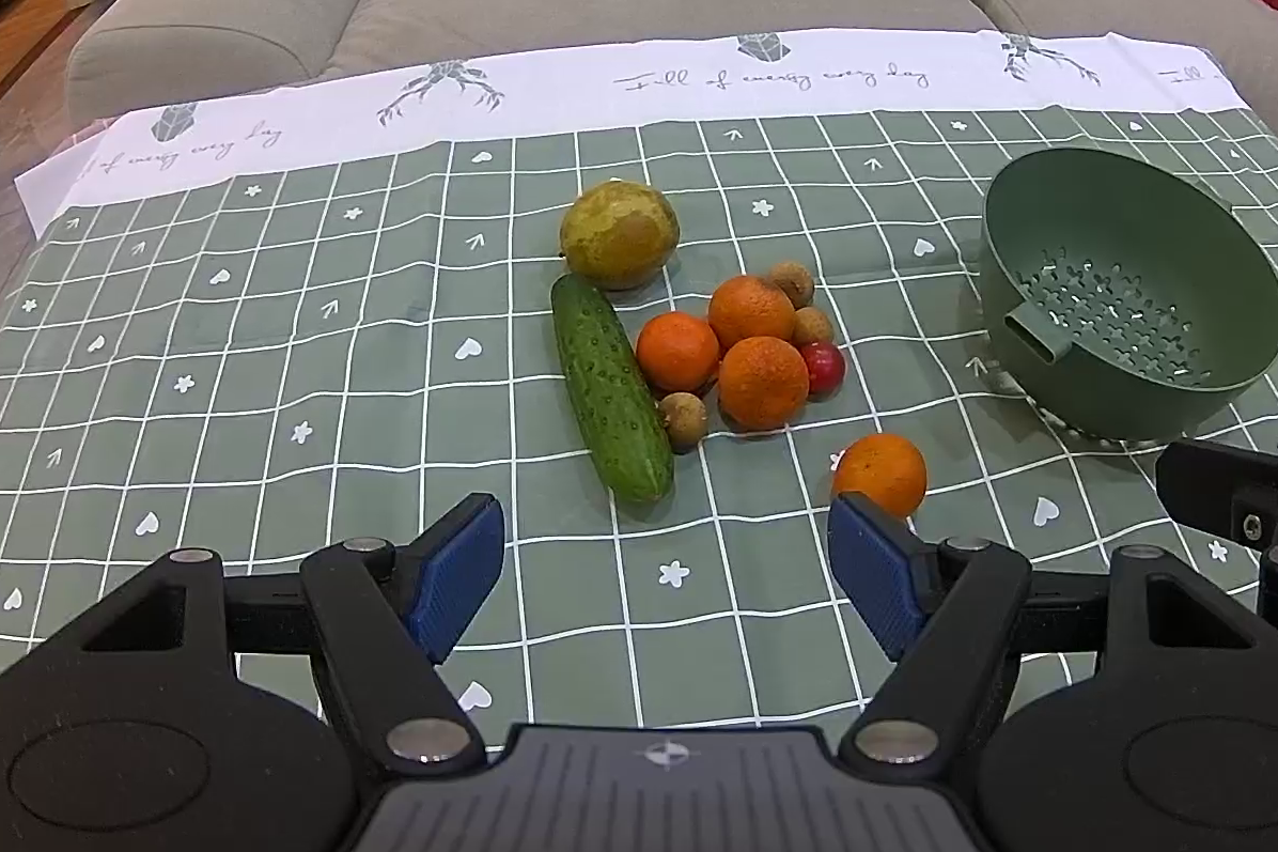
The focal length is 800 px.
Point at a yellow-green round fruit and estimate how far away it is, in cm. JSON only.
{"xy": [618, 231], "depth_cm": 44.1}
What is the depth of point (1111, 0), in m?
0.816
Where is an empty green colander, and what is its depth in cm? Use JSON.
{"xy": [1134, 290], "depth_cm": 46.5}
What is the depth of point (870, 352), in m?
0.437
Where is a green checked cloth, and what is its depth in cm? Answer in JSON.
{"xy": [234, 353], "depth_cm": 44.5}
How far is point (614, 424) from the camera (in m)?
0.368
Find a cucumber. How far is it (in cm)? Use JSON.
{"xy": [609, 403], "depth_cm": 37.6}
